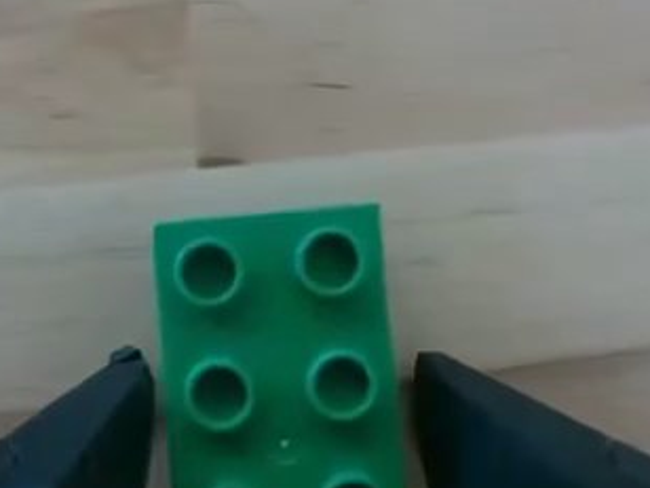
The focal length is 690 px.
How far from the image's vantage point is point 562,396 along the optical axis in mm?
114

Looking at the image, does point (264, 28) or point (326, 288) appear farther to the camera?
point (264, 28)

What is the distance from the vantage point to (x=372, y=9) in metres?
0.113

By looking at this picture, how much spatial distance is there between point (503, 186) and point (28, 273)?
0.254 feet

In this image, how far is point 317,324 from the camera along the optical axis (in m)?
0.090

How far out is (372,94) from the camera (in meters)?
0.112

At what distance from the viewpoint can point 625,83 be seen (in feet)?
0.385

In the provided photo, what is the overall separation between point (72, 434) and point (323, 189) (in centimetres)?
5.6

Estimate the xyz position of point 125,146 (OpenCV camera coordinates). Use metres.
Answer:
(-0.032, -0.016, 0.107)

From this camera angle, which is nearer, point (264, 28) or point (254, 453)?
point (254, 453)

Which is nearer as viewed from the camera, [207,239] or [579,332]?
[207,239]

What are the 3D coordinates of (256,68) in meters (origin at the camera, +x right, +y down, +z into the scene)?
(-0.011, -0.028, 0.110)

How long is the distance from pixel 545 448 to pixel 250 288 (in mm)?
39

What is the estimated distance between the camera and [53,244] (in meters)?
0.105

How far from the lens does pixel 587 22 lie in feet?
0.384

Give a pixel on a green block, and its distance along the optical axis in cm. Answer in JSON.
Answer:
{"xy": [285, 404], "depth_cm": 9.0}

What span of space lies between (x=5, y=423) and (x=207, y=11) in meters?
0.074

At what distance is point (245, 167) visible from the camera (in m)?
0.109
